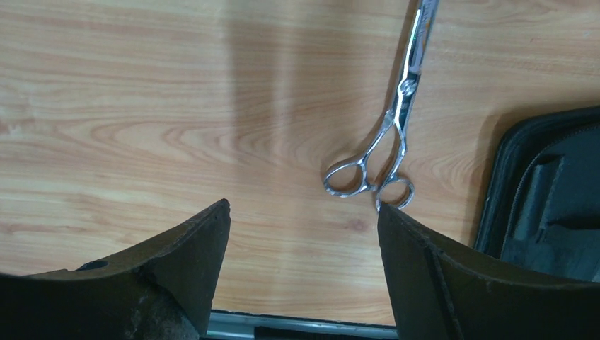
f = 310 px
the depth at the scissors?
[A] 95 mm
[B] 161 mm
[B]
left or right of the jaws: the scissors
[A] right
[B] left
[A]
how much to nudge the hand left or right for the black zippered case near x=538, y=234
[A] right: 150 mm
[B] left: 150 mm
[A]
